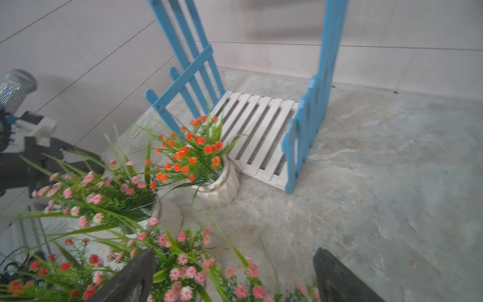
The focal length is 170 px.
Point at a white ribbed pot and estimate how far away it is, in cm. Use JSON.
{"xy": [218, 193], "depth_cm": 30.8}
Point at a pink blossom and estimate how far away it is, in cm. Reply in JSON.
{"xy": [259, 292], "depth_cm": 14.4}
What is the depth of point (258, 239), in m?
0.30
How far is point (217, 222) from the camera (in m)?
0.34
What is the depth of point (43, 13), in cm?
45.5
